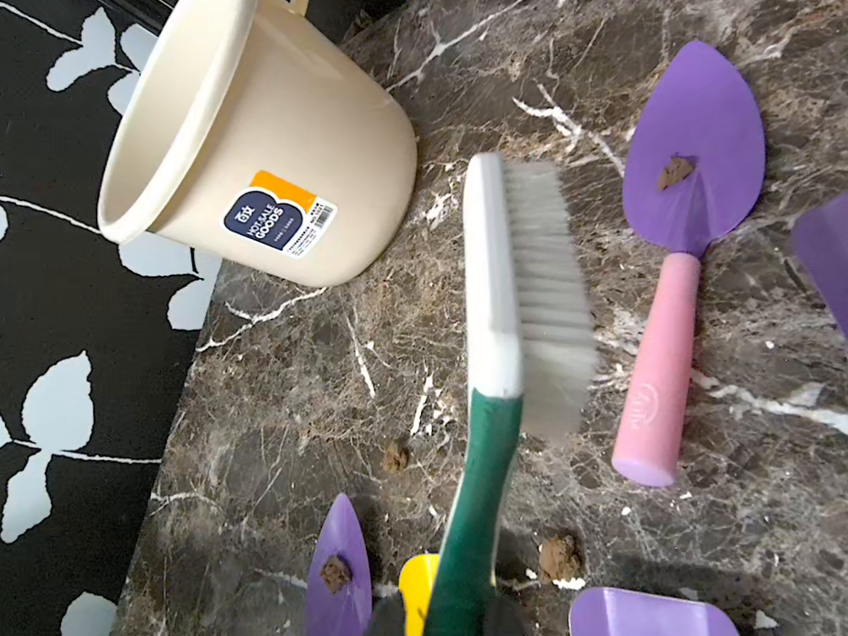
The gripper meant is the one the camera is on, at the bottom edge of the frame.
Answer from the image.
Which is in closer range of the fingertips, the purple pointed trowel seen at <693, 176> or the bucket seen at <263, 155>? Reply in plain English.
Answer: Of the purple pointed trowel seen at <693, 176> and the bucket, the manipulator's fingertips sit nearer to the purple pointed trowel.
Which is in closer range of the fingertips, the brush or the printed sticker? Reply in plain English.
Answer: Of the brush and the printed sticker, the manipulator's fingertips sit nearer to the brush.
